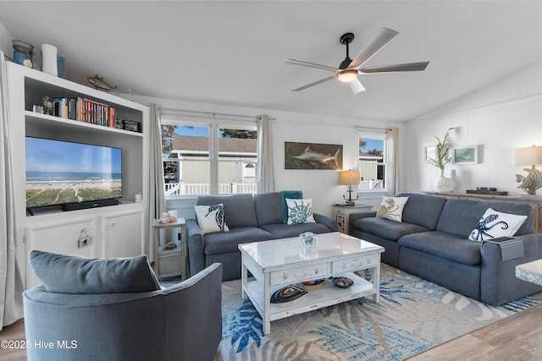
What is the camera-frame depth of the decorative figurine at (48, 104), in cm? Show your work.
Edges: (46, 95), (48, 114)
Real span parallel to the image plane ≈ 19.3 cm
Span in pixels = √((48 − 46)² + (114 − 95)²) = 19 px
Focal length ≈ 240 px
Depth = focal length × real span ÷ span in pixels = 240 × 19.3 ÷ 19 = 243.8 cm
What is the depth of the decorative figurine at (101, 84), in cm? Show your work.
Edges: (86, 78), (116, 90)
Real span parallel to the image plane ≈ 37.6 cm
Span in pixels = √((116 − 86)² + (90 − 78)²) = 32 px
Depth = focal length × real span ÷ span in pixels = 240 × 37.6 ÷ 32 = 282.0 cm
